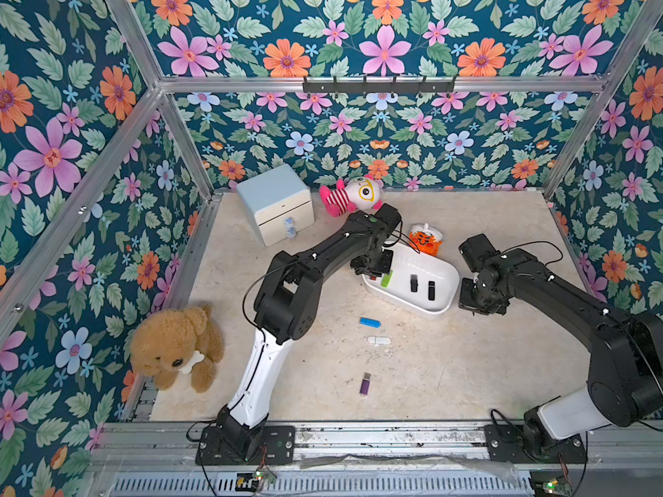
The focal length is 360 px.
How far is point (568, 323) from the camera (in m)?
0.527
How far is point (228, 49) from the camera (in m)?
0.892
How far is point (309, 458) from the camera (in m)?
0.736
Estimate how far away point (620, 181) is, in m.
0.936
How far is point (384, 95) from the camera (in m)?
1.000
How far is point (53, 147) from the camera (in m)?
0.665
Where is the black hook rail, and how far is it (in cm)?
(364, 87), 94.1 cm
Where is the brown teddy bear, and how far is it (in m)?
(165, 344), 0.699 m
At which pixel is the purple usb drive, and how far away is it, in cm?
(364, 388), 82.8 cm
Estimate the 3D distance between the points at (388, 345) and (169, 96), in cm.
88.8
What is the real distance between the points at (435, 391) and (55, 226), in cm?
83.8
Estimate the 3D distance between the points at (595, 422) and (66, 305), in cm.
94.8
